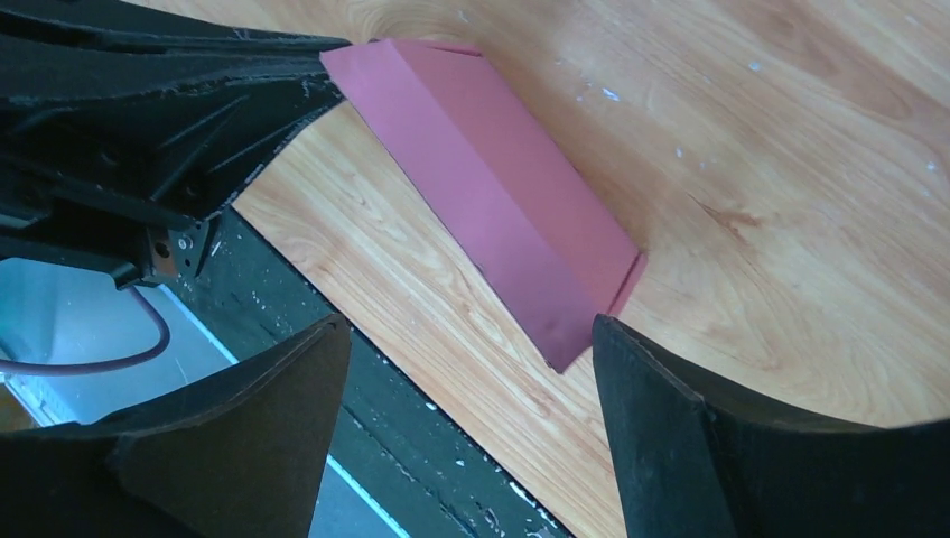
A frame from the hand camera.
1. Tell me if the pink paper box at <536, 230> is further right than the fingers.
yes
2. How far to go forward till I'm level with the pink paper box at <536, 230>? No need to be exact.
1 inch
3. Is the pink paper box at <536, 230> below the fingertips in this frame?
no
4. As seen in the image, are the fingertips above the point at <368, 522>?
yes
